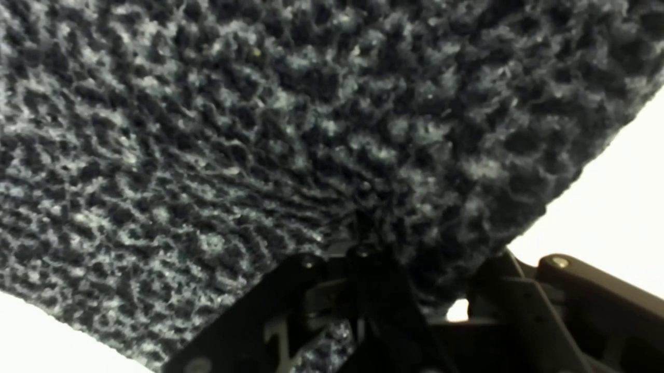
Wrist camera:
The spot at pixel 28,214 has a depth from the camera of 18.4 cm.
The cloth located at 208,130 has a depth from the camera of 14.6 cm.
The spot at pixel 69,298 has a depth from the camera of 19.7 cm.
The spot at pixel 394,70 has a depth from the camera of 11.9 cm.
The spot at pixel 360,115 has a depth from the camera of 12.8 cm.
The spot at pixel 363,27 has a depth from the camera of 11.8 cm.
